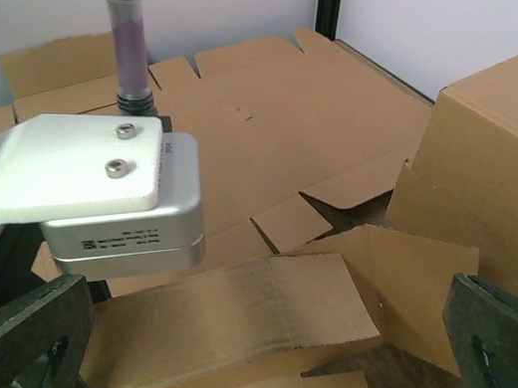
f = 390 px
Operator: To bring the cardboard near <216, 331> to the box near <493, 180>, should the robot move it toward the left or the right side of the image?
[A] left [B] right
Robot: B
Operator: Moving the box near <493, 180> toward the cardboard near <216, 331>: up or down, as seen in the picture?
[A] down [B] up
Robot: A
